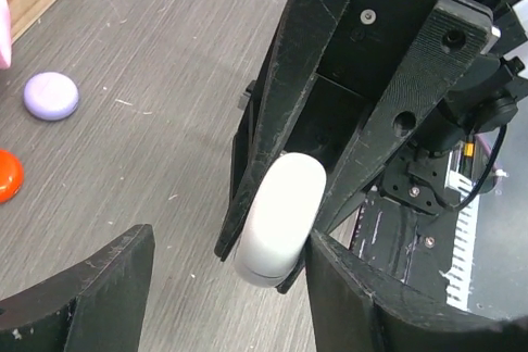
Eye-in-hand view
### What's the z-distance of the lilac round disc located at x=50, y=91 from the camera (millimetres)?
About 393 millimetres from the camera.

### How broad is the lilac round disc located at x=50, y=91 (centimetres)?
Close to 4.8 centimetres.

